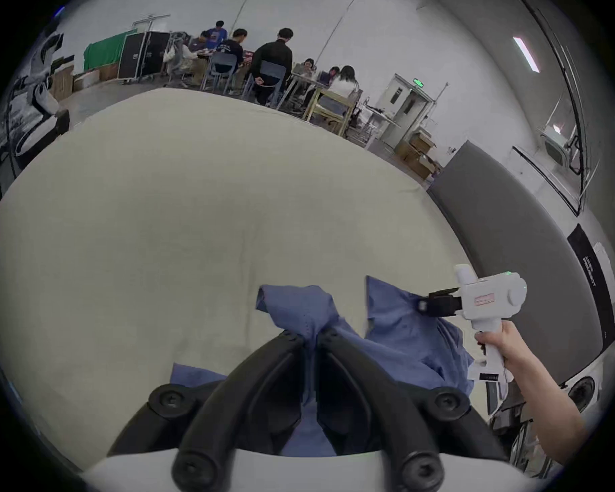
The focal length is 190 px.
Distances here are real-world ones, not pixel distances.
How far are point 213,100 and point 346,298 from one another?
111.1 cm

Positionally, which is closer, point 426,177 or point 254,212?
point 254,212

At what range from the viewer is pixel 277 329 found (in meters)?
0.244

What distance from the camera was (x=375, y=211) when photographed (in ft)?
1.914

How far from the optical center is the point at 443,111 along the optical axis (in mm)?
4100

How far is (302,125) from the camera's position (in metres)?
0.914

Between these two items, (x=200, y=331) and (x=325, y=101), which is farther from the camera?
(x=325, y=101)

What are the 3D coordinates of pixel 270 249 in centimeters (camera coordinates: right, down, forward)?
(-6.4, 0.6, 32.5)

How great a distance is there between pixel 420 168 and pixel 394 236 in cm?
519.5

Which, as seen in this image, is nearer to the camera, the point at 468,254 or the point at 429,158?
the point at 468,254

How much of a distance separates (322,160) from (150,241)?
619 millimetres

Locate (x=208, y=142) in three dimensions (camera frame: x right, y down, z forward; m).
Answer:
(-0.290, -0.300, 0.460)

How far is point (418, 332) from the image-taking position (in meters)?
0.326

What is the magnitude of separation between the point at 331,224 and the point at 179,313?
35.3 cm

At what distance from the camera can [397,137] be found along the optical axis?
208.64 inches

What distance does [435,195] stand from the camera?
111.7cm

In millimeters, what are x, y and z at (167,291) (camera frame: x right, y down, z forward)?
(-187, 62, 207)

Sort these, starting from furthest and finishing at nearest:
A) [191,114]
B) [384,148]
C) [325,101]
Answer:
[384,148]
[325,101]
[191,114]

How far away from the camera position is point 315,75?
2.648m

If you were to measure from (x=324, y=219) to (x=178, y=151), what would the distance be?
0.422 m

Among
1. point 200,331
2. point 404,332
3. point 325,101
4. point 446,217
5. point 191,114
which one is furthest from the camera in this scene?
point 325,101

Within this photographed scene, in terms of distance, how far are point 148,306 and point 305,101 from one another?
448.2cm

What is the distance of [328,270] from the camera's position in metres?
0.349
